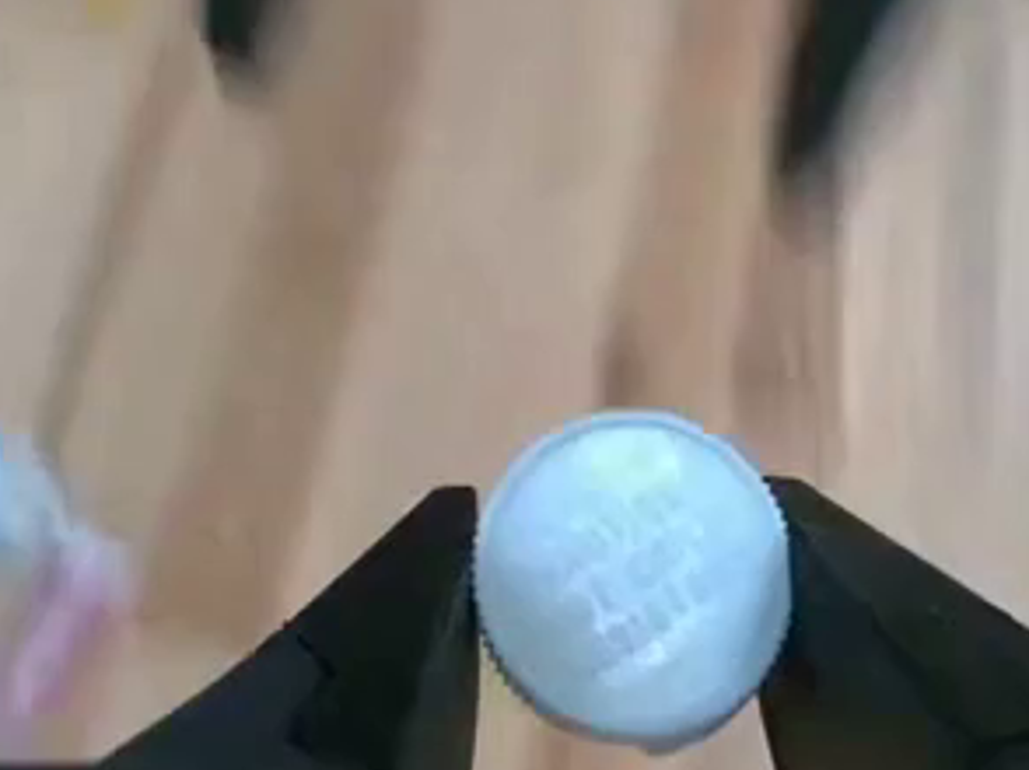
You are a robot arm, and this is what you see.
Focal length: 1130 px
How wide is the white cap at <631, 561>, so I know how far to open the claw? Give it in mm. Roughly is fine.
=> 25
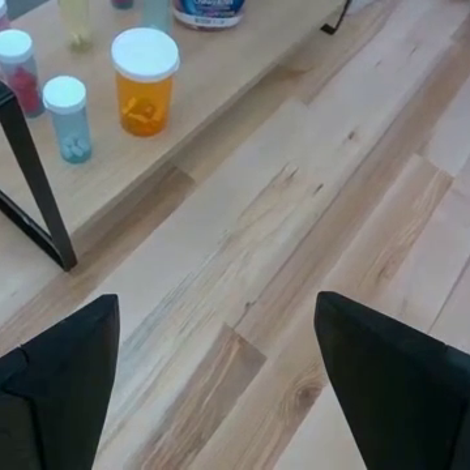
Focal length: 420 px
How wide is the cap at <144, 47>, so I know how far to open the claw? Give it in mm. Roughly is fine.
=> 44
